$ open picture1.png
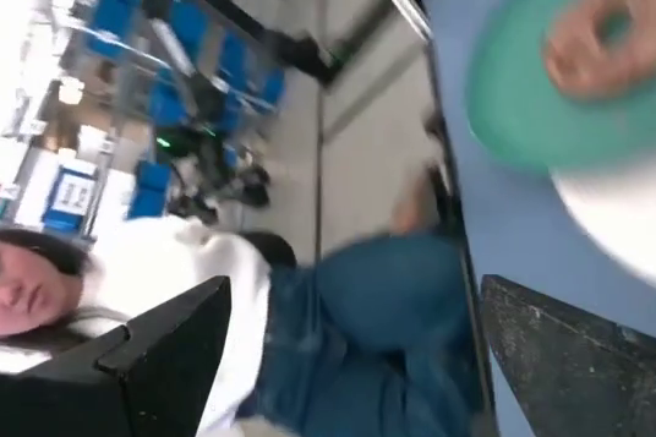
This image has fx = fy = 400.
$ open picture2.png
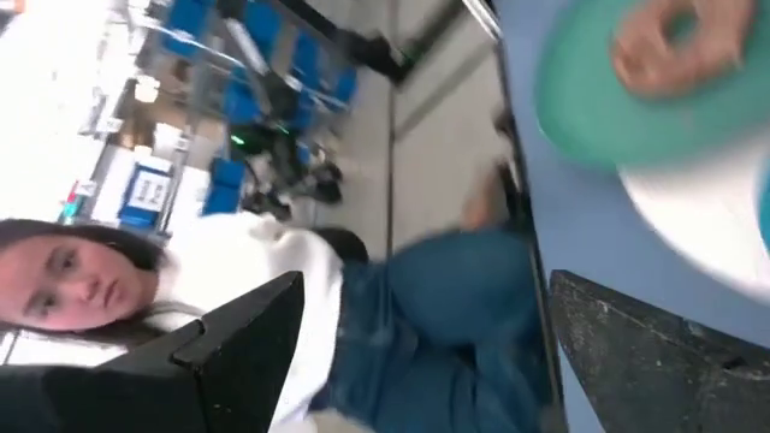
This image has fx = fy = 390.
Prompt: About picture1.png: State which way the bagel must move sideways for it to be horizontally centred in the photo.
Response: left

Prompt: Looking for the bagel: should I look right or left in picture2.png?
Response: right

